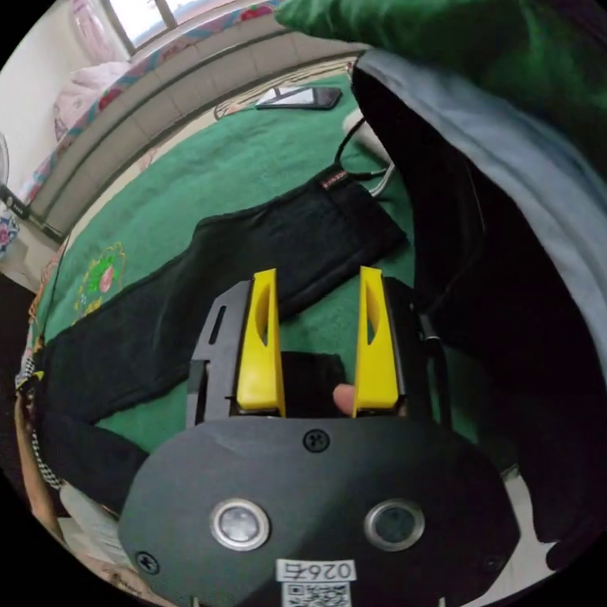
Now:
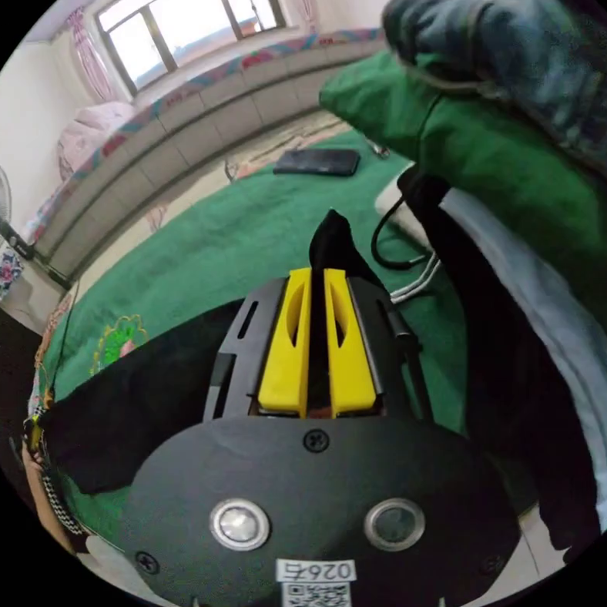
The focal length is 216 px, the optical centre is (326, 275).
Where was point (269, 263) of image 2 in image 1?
[238, 180]
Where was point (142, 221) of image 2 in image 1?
[133, 165]
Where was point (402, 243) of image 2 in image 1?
[365, 158]
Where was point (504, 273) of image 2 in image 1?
[410, 100]
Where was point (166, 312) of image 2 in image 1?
[143, 233]
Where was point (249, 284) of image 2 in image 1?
[217, 199]
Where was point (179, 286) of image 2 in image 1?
[157, 210]
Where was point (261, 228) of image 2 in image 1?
[237, 153]
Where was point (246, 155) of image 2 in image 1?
[236, 99]
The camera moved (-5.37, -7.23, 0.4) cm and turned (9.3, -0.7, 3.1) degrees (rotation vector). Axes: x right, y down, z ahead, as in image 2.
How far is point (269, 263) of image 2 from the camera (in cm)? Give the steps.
Same point in image 1: (238, 180)
Lens distortion: too large to triangulate
Depth ≈ 32.3 cm
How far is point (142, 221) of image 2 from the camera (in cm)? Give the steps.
Same point in image 1: (133, 165)
Lens distortion: too large to triangulate
Depth ≈ 58.9 cm
